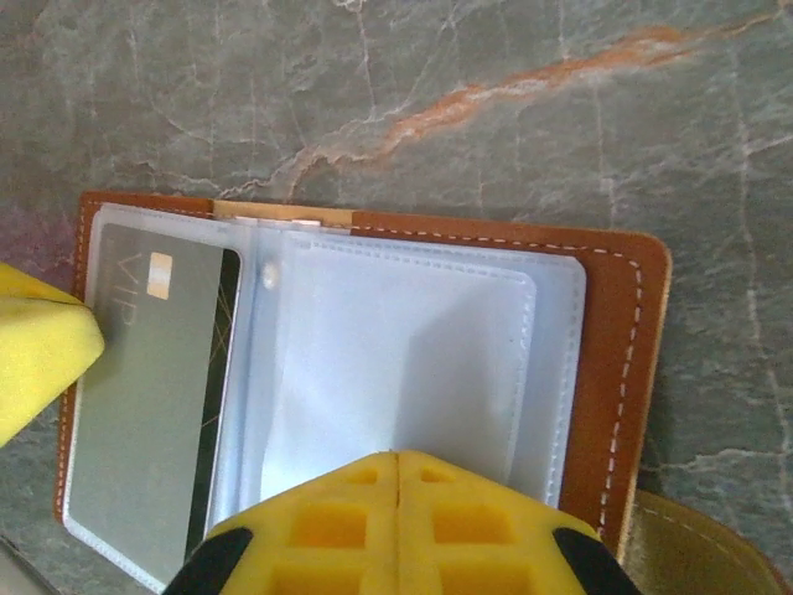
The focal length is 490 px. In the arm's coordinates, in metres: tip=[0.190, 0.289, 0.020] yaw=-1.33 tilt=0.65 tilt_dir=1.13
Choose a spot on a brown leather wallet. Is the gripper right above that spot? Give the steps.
Brown leather wallet: at (626, 265)
Where the gripper would land: (420, 463)
Error right in the picture ~ 0.039 m
Error up in the picture ~ 0.041 m
Picture right, in the arm's axes = (cos(yaw), sin(yaw)) = (cos(-1.33), sin(-1.33)) = (0.238, -0.971)
Picture up, in the arm's axes = (-sin(yaw), cos(yaw)) = (0.971, 0.238)
Move = error right * picture right + error up * picture up = 0.039 * (0.238, -0.971) + 0.041 * (0.971, 0.238) = (0.049, -0.028) m
Target = tip + move = (0.190, 0.289) + (0.049, -0.028) = (0.239, 0.261) m
Distance to move = sqrt(0.049**2 + (-0.028)**2) = 0.056 m
Lined up (within 0.02 m)? 0.056 >= 0.02, so no
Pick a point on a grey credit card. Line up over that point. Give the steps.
Grey credit card: at (150, 399)
Where the gripper would land: (420, 463)
Error right in the picture ~ -0.068 m
Error up in the picture ~ 0.007 m
Picture right, in the arm's axes = (cos(yaw), sin(yaw)) = (cos(-1.33), sin(-1.33)) = (0.238, -0.971)
Picture up, in the arm's axes = (-sin(yaw), cos(yaw)) = (0.971, 0.238)
Move = error right * picture right + error up * picture up = -0.068 * (0.238, -0.971) + 0.007 * (0.971, 0.238) = (-0.009, 0.068) m
Target = tip + move = (0.190, 0.289) + (-0.009, 0.068) = (0.181, 0.357) m
Distance to move = sqrt((-0.009)**2 + 0.068**2) = 0.069 m
Lined up already (within 0.02 m)? 0.069 >= 0.02, so no
